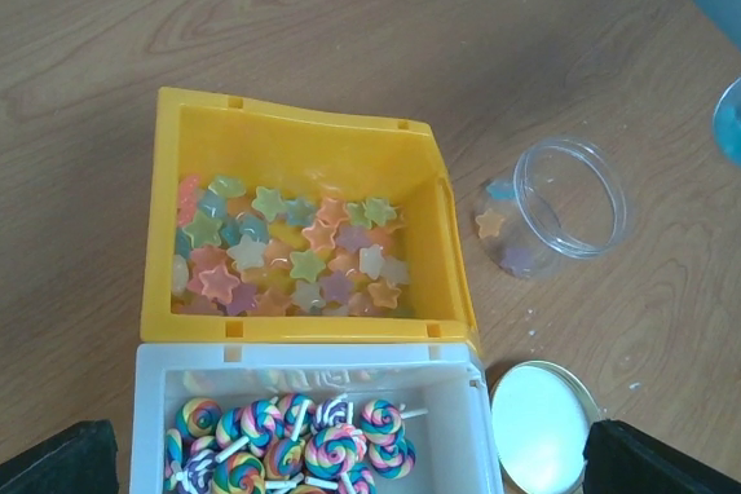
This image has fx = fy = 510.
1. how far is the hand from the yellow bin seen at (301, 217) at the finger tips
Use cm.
22.6 cm from the fingertips.
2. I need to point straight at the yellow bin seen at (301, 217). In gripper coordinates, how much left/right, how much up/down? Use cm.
You'd move 3.0 cm left and 2.9 cm down.
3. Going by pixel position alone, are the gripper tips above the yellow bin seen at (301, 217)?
No.
